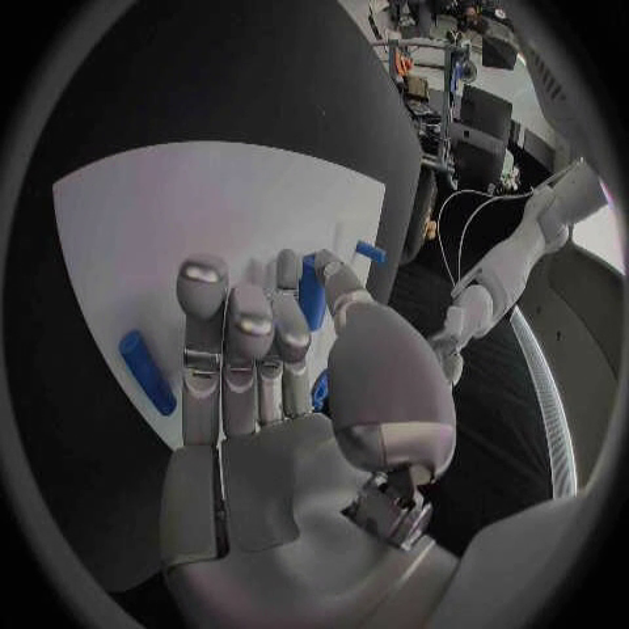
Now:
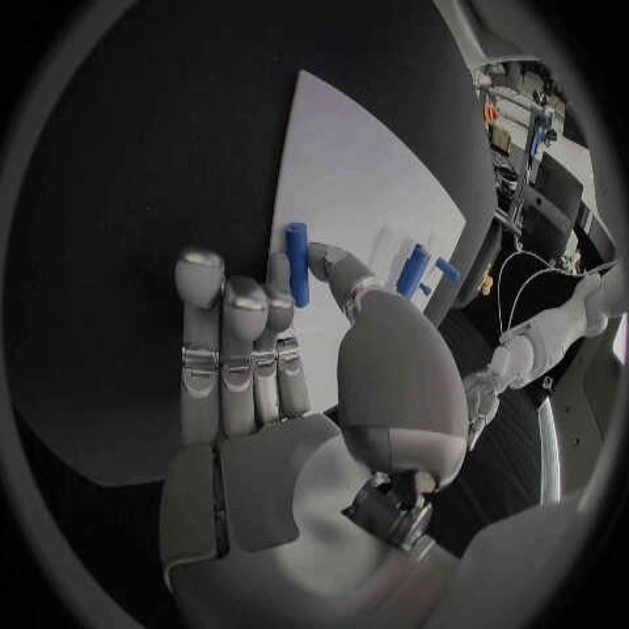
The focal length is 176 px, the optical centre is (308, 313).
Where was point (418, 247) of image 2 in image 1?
[313, 256]
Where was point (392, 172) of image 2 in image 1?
[234, 191]
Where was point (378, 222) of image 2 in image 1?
[237, 263]
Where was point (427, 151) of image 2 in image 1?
[294, 129]
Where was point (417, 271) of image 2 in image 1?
[317, 289]
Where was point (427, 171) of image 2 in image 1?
[302, 154]
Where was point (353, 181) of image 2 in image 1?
[172, 246]
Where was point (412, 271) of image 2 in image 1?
[310, 292]
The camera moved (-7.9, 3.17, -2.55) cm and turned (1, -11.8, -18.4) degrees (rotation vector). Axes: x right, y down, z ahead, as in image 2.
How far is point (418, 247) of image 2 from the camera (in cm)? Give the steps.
Same point in image 1: (313, 256)
Lens distortion: too large to triangulate
Estimated depth ~ 17.5 cm
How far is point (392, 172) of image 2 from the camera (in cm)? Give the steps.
Same point in image 1: (234, 191)
Lens distortion: too large to triangulate
Estimated depth ~ 12.7 cm
